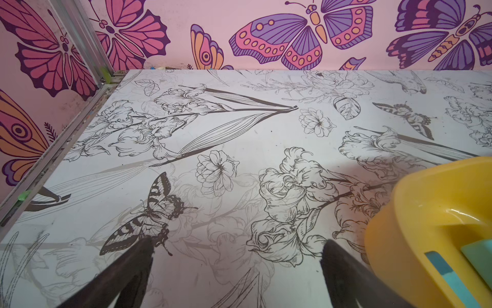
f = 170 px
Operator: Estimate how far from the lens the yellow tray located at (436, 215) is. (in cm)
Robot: 18.1 cm
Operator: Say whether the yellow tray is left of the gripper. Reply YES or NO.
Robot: NO
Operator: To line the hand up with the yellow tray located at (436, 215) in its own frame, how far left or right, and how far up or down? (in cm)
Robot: 20.6 cm right and 5.0 cm down
